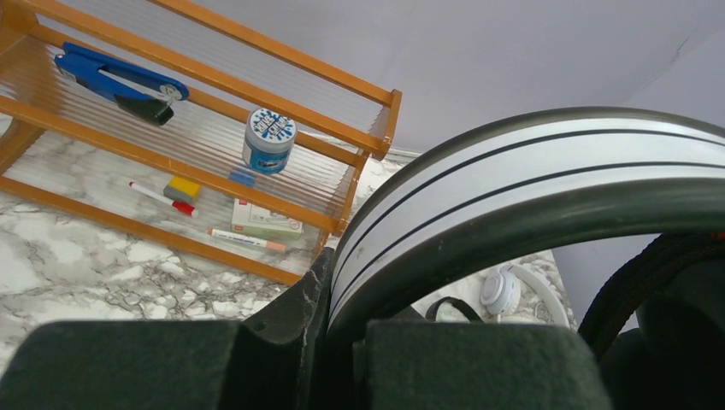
quick check: point [615, 75] or point [224, 278] closer to cam? Return JSON. -> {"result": "point [224, 278]"}
quick check: point [460, 90] or point [23, 105] closer to cam? Return JSON. -> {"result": "point [23, 105]"}
quick check: point [334, 49] or point [390, 298] closer to cam? Return JSON. -> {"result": "point [390, 298]"}
